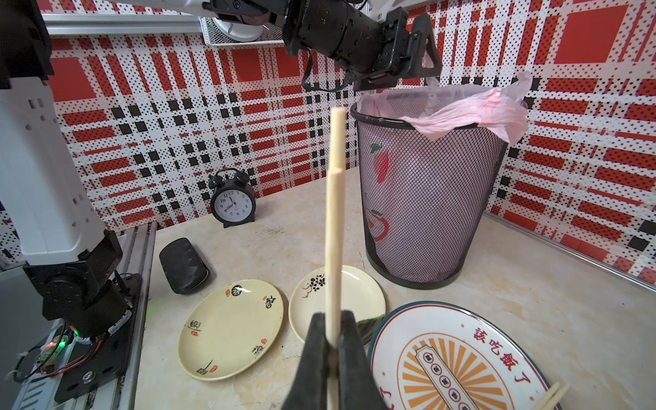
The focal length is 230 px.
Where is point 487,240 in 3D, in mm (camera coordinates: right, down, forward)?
(337, 78, 494)

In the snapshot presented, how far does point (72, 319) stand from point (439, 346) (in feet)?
1.65

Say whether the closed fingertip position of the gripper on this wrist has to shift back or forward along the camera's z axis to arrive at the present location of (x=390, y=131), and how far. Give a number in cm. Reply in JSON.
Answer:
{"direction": "forward", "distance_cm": 19.2}

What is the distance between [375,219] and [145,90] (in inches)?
23.00

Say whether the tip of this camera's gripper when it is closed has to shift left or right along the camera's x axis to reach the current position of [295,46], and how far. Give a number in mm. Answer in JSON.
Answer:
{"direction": "left", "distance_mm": 41}

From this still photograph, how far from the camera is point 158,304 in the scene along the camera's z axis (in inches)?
15.92

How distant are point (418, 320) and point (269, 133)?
1.986 feet

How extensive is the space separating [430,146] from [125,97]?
0.65m

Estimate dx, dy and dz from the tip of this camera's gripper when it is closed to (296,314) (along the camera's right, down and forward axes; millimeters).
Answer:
(-53, 116, 268)

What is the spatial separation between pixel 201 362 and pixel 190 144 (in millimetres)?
498

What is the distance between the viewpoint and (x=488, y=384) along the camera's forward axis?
0.899 feet

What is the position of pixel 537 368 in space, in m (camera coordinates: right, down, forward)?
(0.242, 0.182, 0.267)

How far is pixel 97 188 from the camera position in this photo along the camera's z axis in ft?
1.80

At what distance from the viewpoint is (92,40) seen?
0.46 meters

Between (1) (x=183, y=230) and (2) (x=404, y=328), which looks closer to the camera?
(2) (x=404, y=328)

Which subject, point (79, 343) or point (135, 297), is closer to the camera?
point (79, 343)

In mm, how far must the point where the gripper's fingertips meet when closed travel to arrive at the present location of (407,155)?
247

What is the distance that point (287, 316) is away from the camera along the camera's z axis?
0.37m

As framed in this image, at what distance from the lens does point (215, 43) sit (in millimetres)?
508

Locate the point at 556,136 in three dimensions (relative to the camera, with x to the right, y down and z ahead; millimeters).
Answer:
(446, -120, 450)

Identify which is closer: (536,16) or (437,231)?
(437,231)

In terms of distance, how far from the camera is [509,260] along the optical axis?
1.447 feet

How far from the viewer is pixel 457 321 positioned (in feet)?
1.09

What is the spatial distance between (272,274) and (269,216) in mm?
210

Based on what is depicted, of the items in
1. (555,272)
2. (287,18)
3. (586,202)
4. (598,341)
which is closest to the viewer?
(287,18)

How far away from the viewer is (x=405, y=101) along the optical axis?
0.44m

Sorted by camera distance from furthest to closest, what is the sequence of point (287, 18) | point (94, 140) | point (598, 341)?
point (94, 140) > point (598, 341) > point (287, 18)
